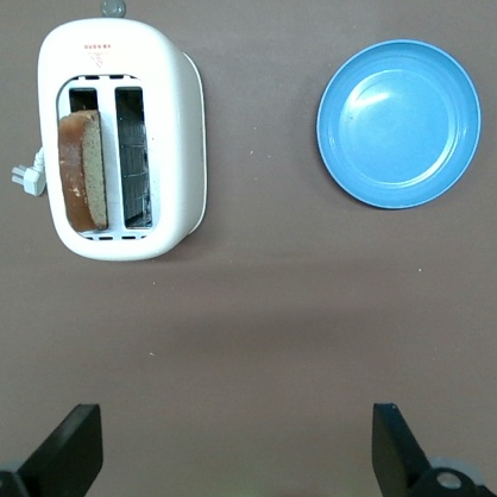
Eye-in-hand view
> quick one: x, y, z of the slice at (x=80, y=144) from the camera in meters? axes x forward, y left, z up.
(0.369, 0.151, 0.076)
